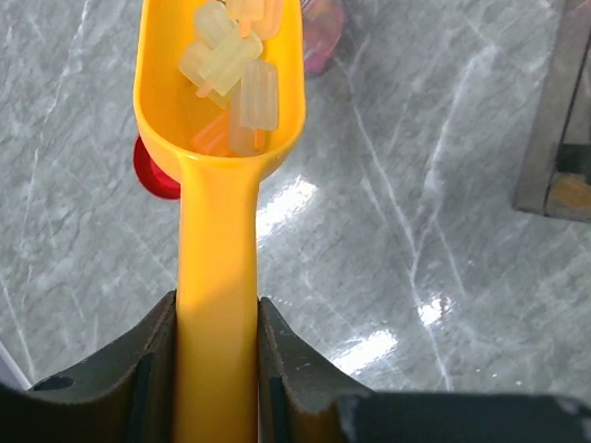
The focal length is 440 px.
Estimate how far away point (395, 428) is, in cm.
3.3
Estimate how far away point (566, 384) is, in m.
0.289
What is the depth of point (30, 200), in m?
0.397
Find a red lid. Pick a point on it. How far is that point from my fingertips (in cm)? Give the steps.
Where the fingertips would meet: at (222, 305), depth ~ 14.9 cm
Red lid: at (149, 174), depth ~ 35.2 cm
Forward = object depth - fingertip depth = 35.2 - 14.9 = 20.3 cm
Right of the fingertips ~ -6.6 cm
Down from the fingertips ~ -8.1 cm
Distance = sqrt(forward**2 + right**2 + down**2) = sqrt(20.3**2 + (-6.6)**2 + (-8.1)**2) = 22.8 cm
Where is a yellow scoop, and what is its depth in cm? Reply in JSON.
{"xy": [214, 389], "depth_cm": 11.8}
